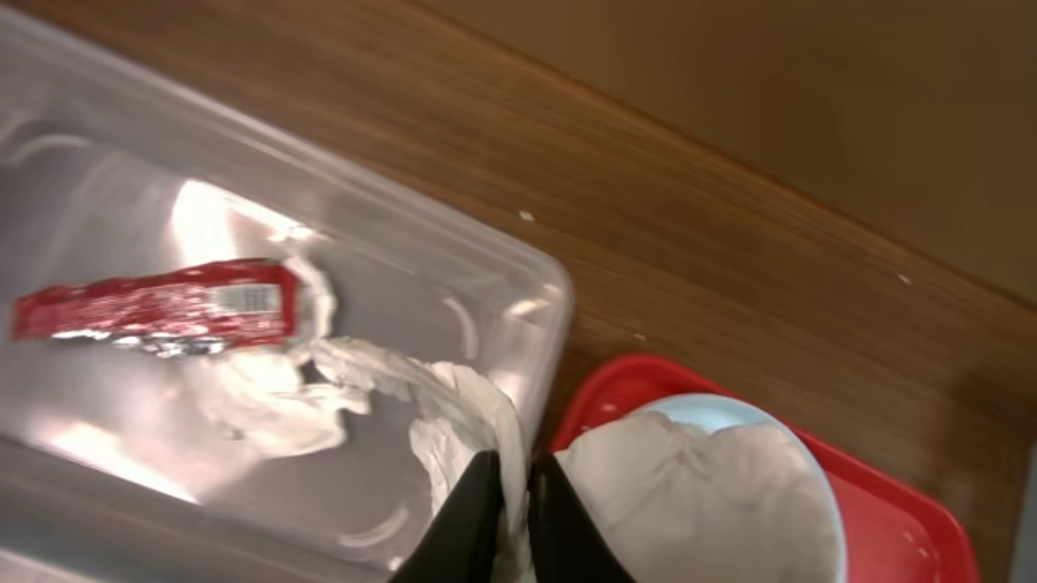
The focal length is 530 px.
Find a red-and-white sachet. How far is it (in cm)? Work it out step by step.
Location: (162, 305)
Opposite edges: (152, 275), (163, 355)
Size in pixels = sqrt((163 - 152)**2 + (355 - 275)**2) = 81 px
True size ~ 4.2 cm
Distance from the camera = focal length * true size / size in pixels = 530 * 4.2 / 81 = 27.5 cm
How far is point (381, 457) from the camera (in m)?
0.293
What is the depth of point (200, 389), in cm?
27.4
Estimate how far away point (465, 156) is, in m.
0.336
